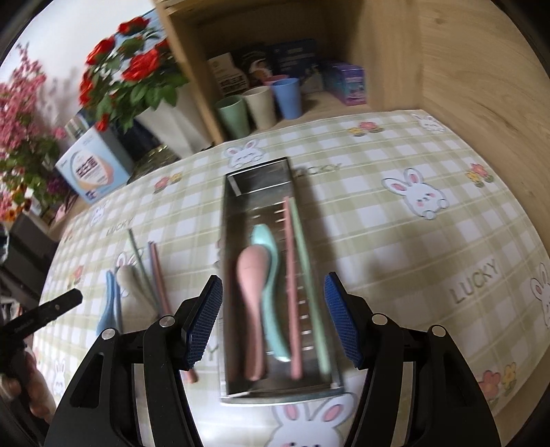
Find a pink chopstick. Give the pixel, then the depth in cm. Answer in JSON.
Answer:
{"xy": [292, 285], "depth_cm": 21.2}

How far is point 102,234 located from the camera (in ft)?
1.265

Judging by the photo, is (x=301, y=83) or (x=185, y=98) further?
(x=301, y=83)

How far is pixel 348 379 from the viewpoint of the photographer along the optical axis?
0.143 metres

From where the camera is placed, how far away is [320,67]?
54.4 cm

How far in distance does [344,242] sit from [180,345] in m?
0.203

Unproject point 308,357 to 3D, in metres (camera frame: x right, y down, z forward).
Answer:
(0.033, 0.117, 0.165)

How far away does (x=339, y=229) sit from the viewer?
0.793 ft

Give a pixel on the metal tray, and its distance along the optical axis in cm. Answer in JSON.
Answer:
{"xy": [256, 179], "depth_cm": 30.6}

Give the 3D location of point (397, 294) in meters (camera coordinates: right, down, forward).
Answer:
(0.125, 0.066, 0.177)

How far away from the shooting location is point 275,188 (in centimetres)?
31.4

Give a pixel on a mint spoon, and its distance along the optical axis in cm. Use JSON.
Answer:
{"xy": [271, 303], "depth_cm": 19.0}

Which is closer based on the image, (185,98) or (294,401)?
(294,401)

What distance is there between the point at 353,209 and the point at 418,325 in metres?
0.161

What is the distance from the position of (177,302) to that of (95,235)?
0.376 m

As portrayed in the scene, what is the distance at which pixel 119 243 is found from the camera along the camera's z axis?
0.343 metres

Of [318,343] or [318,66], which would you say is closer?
[318,343]

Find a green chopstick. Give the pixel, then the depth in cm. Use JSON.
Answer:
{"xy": [311, 292], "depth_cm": 20.2}

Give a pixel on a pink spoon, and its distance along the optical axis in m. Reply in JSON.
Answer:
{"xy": [252, 292], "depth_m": 0.201}

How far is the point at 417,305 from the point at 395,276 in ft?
0.129

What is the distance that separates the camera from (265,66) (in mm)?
483

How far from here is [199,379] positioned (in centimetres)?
17.0
